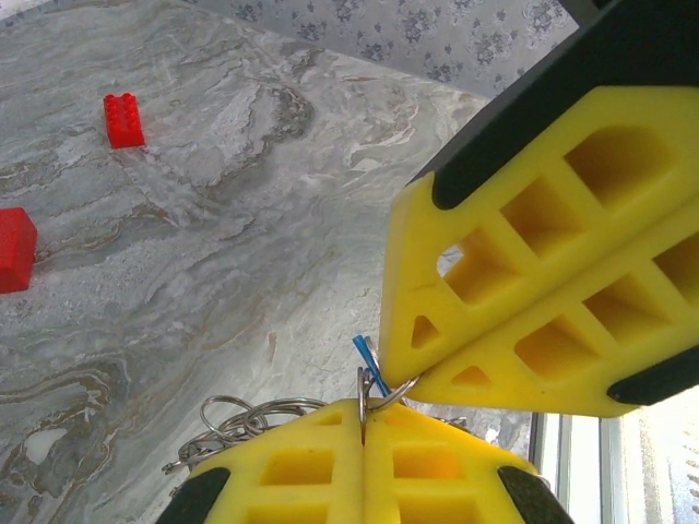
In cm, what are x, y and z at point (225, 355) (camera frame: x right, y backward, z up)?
(-9.3, -30.8, -6.7)

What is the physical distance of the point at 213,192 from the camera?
408mm

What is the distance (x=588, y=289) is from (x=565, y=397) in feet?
0.064

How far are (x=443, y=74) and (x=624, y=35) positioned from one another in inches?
27.37

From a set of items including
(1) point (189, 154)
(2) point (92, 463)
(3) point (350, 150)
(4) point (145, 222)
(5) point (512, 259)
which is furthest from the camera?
(3) point (350, 150)

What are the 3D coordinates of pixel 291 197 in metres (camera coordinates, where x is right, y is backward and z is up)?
(-0.062, -0.420, 0.064)

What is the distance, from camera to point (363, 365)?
1.045 ft

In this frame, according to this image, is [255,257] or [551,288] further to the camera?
[255,257]

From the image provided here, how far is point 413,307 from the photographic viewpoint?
7.0 centimetres

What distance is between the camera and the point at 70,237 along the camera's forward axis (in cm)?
35.2

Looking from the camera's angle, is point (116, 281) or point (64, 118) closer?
point (116, 281)

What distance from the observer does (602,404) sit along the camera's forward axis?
0.069 metres

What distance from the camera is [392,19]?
65.1 centimetres

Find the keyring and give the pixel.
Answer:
[363, 384]

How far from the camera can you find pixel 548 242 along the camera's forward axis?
2.53 inches

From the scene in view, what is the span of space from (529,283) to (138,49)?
641mm

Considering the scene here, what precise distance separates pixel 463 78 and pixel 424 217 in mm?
690

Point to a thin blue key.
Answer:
(368, 355)

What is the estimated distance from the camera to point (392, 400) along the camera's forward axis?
79mm
